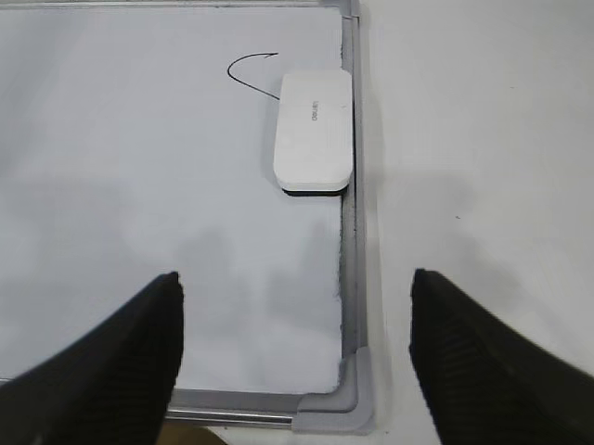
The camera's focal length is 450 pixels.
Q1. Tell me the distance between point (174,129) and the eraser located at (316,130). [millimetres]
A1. 137 millimetres

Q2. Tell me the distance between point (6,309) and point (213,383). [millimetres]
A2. 159 millimetres

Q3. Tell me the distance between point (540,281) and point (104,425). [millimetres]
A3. 318 millimetres

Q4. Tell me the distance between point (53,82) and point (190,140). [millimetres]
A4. 169 millimetres

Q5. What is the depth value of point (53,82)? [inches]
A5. 18.0 inches

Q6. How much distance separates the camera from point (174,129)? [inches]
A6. 16.3 inches

